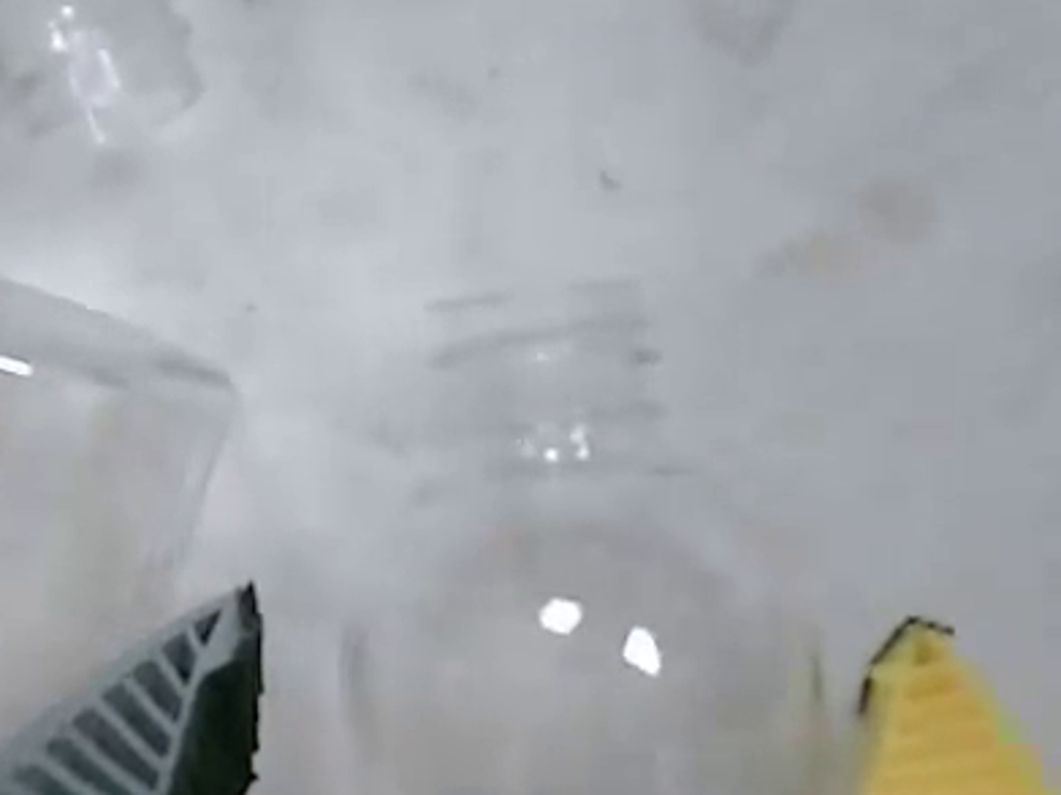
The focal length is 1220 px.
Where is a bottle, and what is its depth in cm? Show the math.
Position in the image: (584, 704)
Endpoints: (349, 716), (814, 669)
Size in pixels = √((814 - 349)² + (716 - 669)²) = 467 px
Actual size ≈ 4.9 cm
Distance = focal length × actual size / size in pixels = 1220 × 4.9 / 467 = 12.8 cm
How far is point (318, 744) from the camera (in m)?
0.14
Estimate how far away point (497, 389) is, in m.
0.13
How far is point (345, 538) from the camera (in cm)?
13.7
